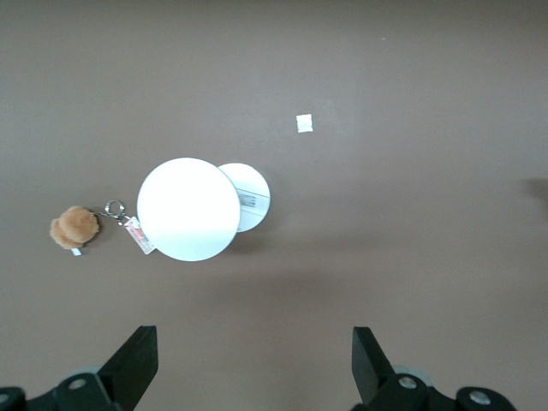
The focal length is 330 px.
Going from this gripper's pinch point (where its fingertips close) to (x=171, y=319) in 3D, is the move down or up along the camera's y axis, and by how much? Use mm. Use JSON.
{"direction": "down", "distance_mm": 148}

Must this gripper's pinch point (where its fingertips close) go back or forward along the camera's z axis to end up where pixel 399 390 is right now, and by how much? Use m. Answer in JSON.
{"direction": "back", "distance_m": 0.064}

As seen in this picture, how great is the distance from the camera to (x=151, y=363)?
0.471 feet

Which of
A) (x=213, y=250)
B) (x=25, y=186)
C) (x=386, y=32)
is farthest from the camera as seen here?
(x=25, y=186)

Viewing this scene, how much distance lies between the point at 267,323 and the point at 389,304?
230 millimetres

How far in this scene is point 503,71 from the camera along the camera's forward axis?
562 millimetres

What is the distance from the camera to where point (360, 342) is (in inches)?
5.27

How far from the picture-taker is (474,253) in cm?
60.2

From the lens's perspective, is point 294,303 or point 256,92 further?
point 294,303

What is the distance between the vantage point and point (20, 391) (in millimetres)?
101

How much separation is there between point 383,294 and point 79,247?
0.56m

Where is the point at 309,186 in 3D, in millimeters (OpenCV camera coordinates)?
(58, -41, 591)

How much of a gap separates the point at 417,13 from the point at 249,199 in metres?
0.42

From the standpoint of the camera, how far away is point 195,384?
64.3 cm

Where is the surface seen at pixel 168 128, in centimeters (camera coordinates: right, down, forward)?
(-19.1, -14.3, 58.2)

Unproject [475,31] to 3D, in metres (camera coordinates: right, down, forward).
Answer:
(0.335, -0.300, 0.554)

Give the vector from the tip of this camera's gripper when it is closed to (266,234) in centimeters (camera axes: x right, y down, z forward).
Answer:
(-0.8, -1.7, 44.0)

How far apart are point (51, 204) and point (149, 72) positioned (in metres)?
0.30

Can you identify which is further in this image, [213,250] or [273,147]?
[273,147]

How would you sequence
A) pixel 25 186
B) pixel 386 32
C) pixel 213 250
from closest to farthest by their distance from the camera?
pixel 213 250 → pixel 386 32 → pixel 25 186

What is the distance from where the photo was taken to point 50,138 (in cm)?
58.7

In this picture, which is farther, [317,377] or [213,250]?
[317,377]

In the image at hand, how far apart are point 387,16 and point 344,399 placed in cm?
70.3

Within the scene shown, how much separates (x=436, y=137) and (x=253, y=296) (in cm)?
43.4

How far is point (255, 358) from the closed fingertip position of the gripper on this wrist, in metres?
0.52

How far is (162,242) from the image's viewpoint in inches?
14.89

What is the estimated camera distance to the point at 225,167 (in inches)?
22.06
